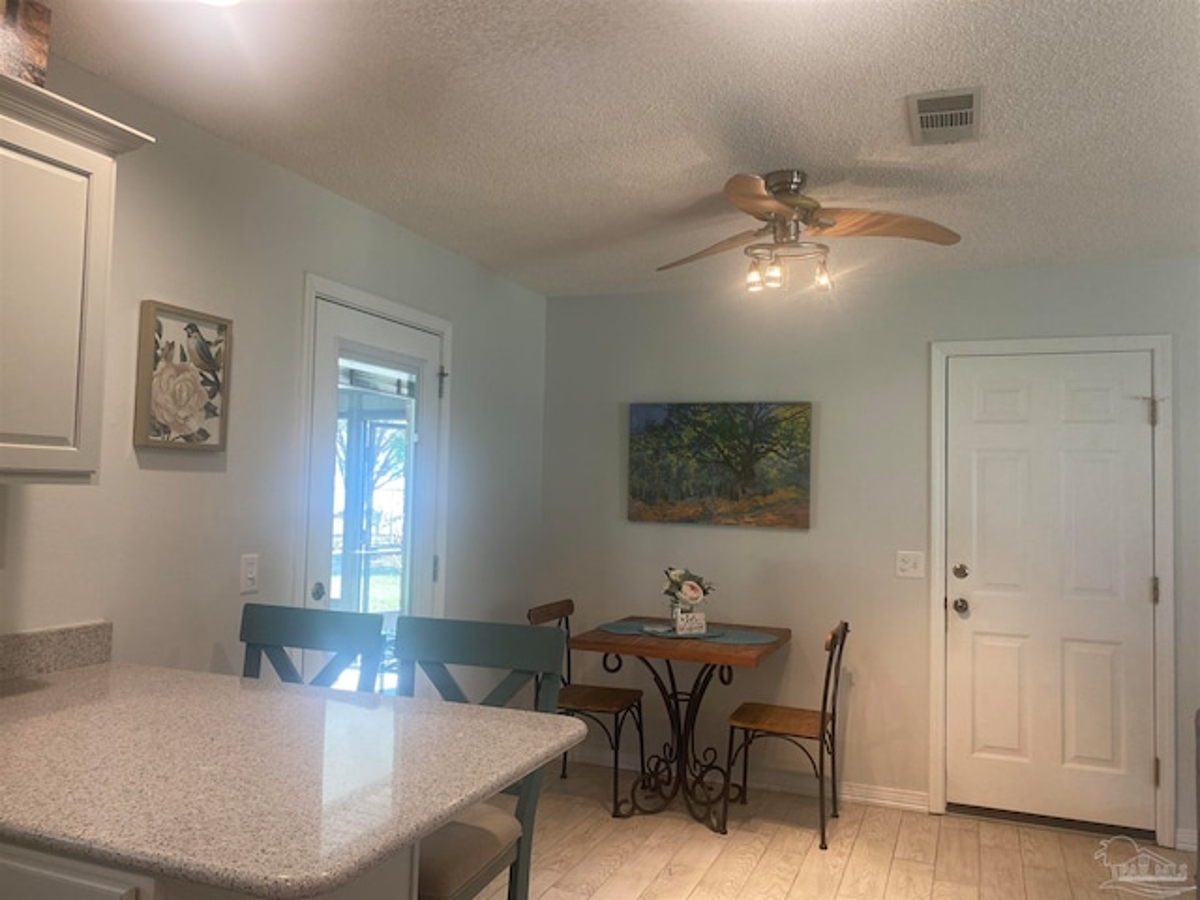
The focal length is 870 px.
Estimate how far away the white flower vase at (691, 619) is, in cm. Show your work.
Endpoints: (672, 618), (706, 618)
Real span: about 14.8 cm
Apparent span = 706 - 672 = 34 px
Distance = focal length * real span / apparent span = 870 * 14.8 / 34 = 378.7 cm
